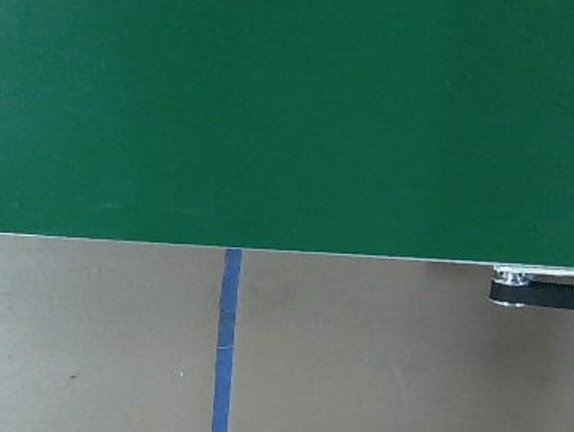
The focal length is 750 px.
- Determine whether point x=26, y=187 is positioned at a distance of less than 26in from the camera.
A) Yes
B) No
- A
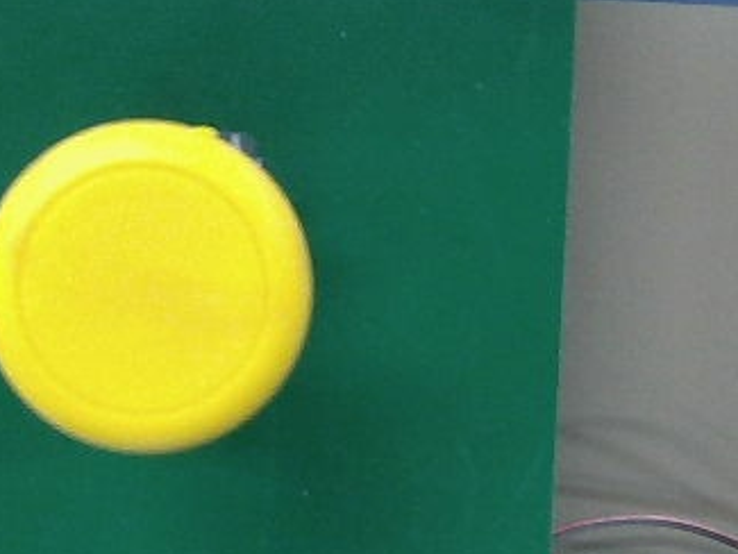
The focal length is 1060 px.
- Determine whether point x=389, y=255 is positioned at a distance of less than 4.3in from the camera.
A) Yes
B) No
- B
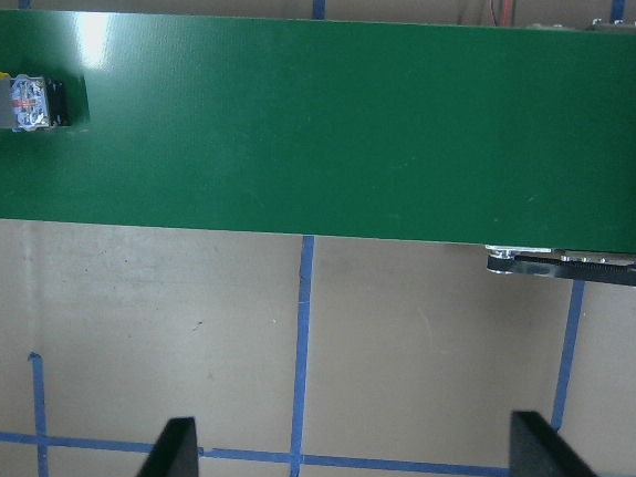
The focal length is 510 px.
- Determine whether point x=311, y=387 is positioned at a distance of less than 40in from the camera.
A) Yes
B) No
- A
